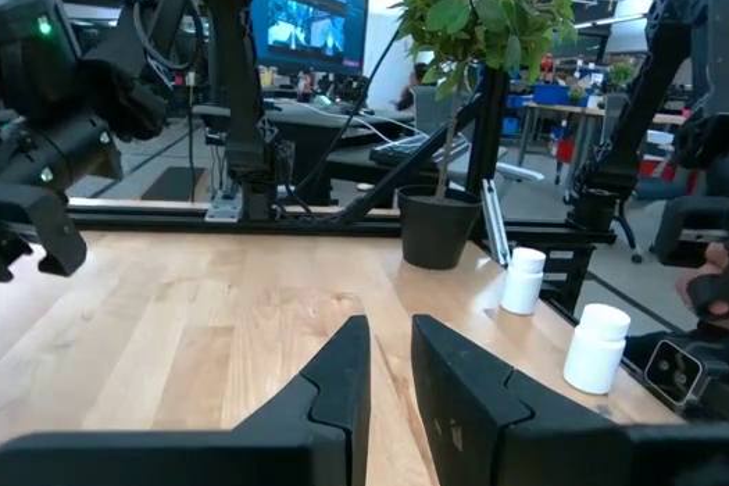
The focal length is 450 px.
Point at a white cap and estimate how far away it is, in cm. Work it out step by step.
Position in the image: (606, 321)
Edges: (600, 339), (609, 306)
Apparent span = √((609 − 600)² + (339 − 306)²) = 34 px
Actual span ≈ 3.0 cm
Depth = focal length × actual span ÷ apparent span = 450 × 3.0 ÷ 34 = 39.7 cm
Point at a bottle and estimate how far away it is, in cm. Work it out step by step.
Position in the image: (596, 350)
Edges: (584, 390), (608, 306)
Apparent span = √((608 − 584)² + (390 − 306)²) = 87 px
Actual span ≈ 7.8 cm
Depth = focal length × actual span ÷ apparent span = 450 × 7.8 ÷ 87 = 40.3 cm
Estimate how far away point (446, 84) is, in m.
0.626
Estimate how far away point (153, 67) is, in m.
0.384
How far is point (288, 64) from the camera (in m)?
1.303
